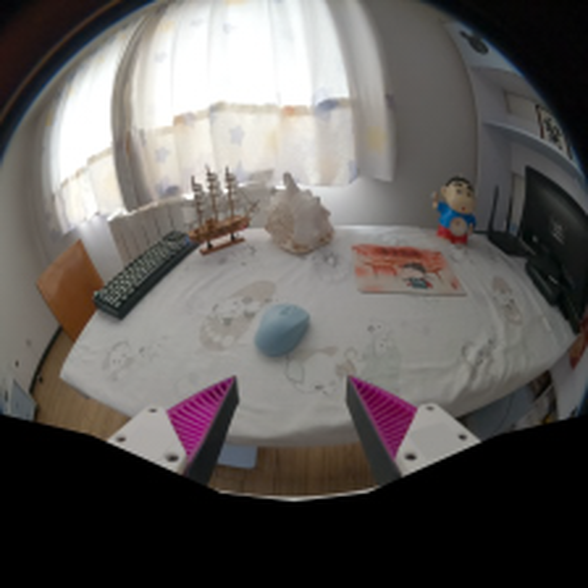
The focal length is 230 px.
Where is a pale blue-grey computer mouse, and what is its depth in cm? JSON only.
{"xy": [282, 326], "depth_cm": 32.8}
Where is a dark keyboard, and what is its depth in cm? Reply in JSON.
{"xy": [119, 297], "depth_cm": 38.6}
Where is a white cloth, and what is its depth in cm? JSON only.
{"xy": [198, 326], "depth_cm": 37.6}
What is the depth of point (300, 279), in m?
0.474
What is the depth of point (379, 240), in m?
0.604
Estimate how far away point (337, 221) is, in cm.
90.8
